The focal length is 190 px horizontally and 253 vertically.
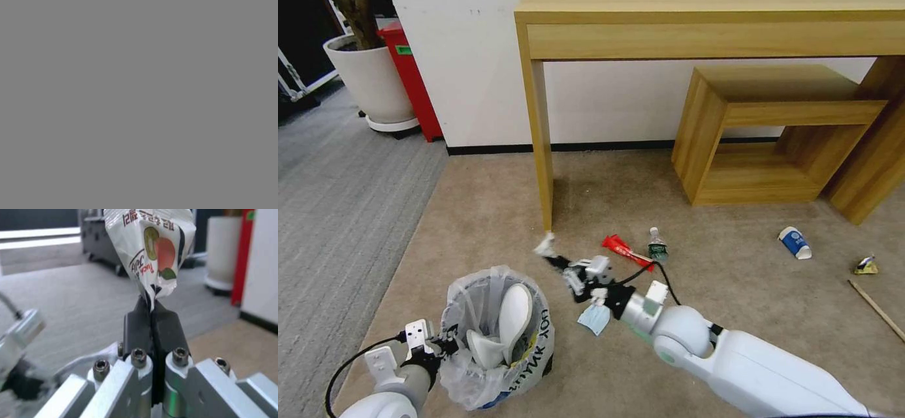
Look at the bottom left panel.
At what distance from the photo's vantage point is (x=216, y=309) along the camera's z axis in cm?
135.7

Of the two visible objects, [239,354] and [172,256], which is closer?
[172,256]

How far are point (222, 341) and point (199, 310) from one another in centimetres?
35.2

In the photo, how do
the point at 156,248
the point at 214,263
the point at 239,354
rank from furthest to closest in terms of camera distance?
the point at 214,263 > the point at 239,354 > the point at 156,248

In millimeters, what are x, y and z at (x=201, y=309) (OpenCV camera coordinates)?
(442, -24, 1352)

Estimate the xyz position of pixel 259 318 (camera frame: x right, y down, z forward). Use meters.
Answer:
(0.718, 0.020, 1.139)

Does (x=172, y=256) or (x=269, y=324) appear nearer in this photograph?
(x=172, y=256)

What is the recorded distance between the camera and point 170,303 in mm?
1430

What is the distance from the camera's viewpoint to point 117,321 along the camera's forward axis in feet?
4.000

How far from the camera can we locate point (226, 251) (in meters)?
1.485

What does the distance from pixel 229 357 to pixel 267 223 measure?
0.619 m

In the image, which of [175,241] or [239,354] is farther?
[239,354]

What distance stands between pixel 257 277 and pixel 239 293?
0.960ft

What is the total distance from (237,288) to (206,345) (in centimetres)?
66.1

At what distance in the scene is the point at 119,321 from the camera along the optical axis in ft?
3.965

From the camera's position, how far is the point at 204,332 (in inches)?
42.49

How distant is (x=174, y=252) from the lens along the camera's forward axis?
13.2 cm

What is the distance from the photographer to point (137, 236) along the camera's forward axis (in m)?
0.123

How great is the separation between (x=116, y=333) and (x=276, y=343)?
2.770ft

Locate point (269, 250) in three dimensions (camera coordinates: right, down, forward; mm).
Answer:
(724, -265, 1051)

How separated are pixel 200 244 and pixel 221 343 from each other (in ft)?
5.450

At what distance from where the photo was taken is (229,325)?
1144mm

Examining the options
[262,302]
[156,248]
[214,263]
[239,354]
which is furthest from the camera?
[214,263]
